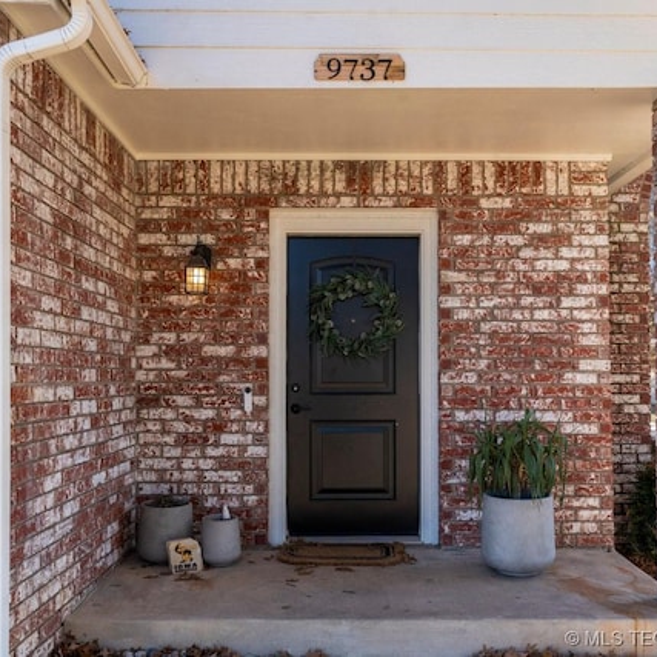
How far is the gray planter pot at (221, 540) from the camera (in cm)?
398.6
